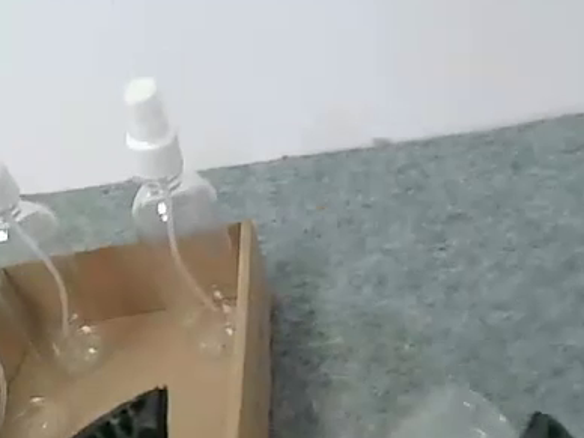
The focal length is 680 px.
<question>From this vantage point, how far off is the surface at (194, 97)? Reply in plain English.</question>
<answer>From the lens, the surface at (194, 97) is about 55.1 centimeters away.</answer>
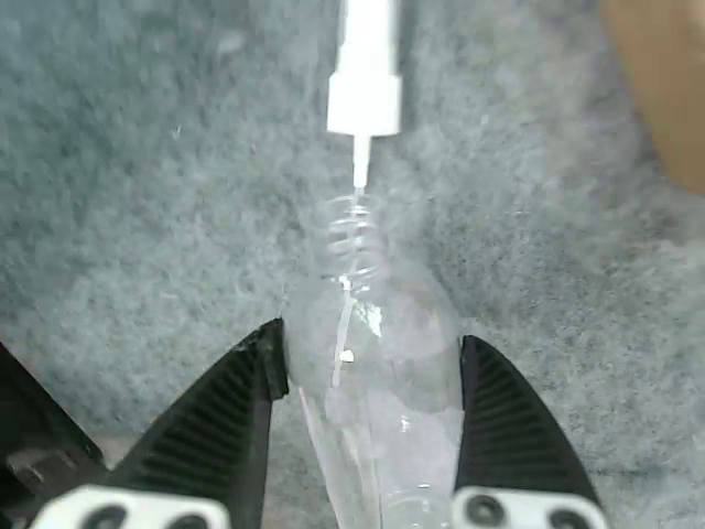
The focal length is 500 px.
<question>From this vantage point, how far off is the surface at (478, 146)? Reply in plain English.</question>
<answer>From the lens, the surface at (478, 146) is about 17.5 centimeters away.</answer>
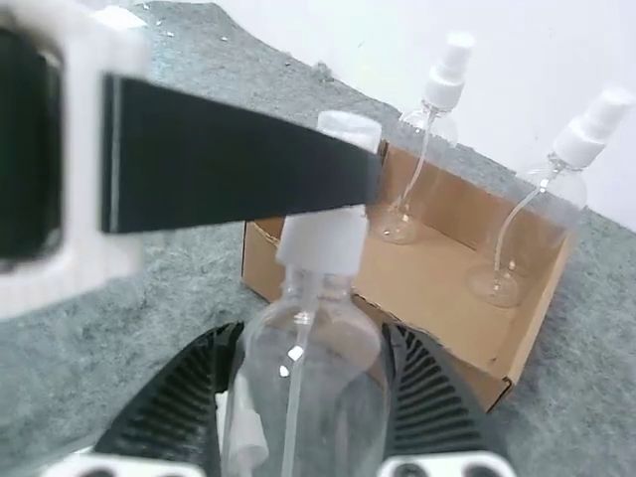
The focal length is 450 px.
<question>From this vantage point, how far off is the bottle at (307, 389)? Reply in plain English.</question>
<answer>From the lens, the bottle at (307, 389) is about 11.8 centimeters away.</answer>
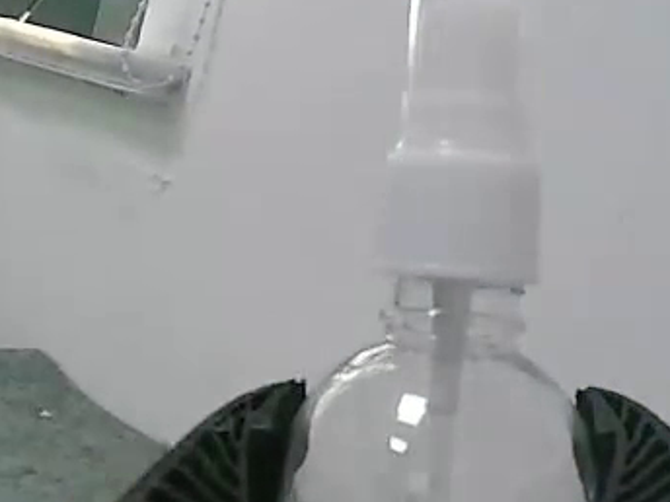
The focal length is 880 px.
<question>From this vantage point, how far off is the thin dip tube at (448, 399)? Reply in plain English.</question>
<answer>From the lens, the thin dip tube at (448, 399) is about 11.7 centimeters away.</answer>
